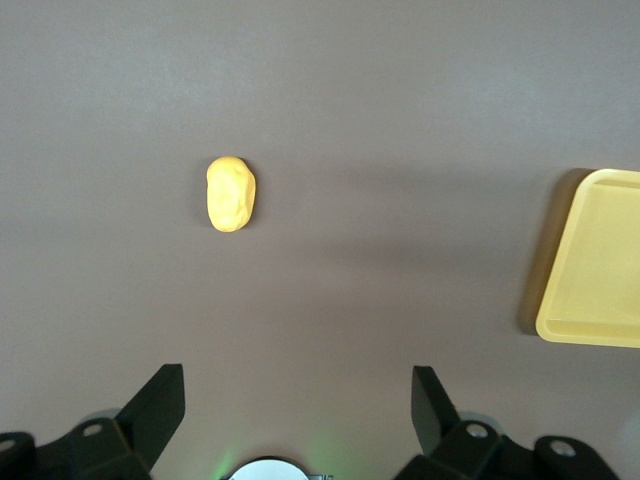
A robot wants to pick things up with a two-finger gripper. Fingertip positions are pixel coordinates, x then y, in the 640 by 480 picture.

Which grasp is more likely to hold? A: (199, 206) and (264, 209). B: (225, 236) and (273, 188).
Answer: A

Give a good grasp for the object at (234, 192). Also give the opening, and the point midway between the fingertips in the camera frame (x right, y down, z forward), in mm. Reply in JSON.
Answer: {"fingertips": [[202, 192], [264, 194]], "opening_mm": 78, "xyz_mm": [-114, -64, 492]}

